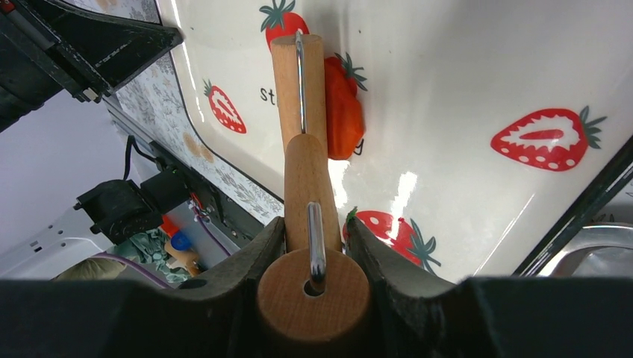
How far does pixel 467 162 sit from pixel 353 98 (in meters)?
0.079

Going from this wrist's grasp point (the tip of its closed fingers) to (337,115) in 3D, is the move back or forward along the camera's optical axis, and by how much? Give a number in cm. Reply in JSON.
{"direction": "forward", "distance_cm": 6.0}

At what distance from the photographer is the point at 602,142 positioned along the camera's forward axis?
13.2cm

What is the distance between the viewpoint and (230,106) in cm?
32.2

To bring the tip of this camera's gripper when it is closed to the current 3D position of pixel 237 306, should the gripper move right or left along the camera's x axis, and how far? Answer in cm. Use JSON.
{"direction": "left", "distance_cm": 1.6}

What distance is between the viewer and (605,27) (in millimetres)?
116

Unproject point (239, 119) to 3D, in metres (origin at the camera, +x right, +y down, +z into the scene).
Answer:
(-0.080, -0.063, 0.323)

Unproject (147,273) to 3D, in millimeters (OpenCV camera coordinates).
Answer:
(-268, 141, 500)

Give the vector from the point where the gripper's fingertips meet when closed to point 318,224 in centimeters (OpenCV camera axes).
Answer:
(0.0, -0.5, -4.7)

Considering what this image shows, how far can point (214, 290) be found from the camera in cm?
6.6

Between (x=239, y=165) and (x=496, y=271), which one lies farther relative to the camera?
(x=239, y=165)

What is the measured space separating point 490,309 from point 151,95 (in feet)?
1.740

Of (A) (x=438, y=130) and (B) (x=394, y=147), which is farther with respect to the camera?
(B) (x=394, y=147)

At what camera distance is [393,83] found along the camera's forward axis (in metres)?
0.184

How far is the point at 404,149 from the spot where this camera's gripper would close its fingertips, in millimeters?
86

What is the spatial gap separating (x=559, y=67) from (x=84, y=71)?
326 millimetres

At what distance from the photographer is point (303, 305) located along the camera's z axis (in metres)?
0.077

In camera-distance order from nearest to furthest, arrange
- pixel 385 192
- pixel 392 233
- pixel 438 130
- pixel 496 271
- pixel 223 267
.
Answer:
pixel 223 267 < pixel 438 130 < pixel 496 271 < pixel 385 192 < pixel 392 233

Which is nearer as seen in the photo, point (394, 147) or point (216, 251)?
point (394, 147)

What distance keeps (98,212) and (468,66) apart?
0.490 meters

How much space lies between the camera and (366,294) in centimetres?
8.0

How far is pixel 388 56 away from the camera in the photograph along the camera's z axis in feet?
0.583

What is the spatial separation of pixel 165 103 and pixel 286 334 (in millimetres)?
450

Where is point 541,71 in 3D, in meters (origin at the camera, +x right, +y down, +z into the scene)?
(0.094, -0.047, 0.135)

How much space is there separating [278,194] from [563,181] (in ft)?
0.850

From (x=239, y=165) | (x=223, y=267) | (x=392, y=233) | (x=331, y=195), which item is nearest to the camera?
(x=223, y=267)

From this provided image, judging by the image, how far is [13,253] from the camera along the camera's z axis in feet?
1.338
